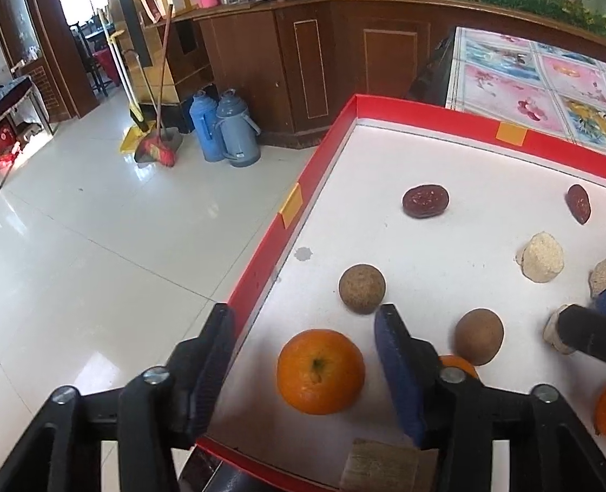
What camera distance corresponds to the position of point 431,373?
0.08 m

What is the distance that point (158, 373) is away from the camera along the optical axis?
3.05 inches

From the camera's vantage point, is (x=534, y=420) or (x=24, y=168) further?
(x=24, y=168)

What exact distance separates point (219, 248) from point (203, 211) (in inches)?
10.04

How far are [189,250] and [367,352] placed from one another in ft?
4.09

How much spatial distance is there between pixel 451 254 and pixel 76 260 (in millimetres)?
1667

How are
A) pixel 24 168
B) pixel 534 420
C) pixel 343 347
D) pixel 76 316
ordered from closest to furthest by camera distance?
pixel 534 420 → pixel 343 347 → pixel 76 316 → pixel 24 168

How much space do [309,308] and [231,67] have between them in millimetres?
1551

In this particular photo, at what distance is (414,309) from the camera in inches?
6.24

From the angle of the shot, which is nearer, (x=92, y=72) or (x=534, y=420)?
(x=534, y=420)

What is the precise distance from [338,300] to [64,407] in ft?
0.43

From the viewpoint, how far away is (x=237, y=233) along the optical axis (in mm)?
1320

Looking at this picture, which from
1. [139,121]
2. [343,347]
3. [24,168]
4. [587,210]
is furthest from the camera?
[24,168]

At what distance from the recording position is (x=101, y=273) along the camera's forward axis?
127.8 centimetres

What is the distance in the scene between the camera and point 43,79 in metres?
2.36

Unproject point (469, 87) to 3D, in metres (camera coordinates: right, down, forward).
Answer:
(0.196, -0.182, 0.324)

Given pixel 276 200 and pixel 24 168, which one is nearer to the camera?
pixel 276 200

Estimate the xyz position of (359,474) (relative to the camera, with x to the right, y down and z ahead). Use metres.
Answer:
(0.019, 0.080, 0.096)

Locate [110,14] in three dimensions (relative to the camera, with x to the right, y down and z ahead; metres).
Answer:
(-1.223, -1.422, 1.454)

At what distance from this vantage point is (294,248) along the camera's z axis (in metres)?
0.19

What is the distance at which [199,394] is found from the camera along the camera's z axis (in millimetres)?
75

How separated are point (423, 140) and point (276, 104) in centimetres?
136.9

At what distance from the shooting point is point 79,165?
6.530 ft
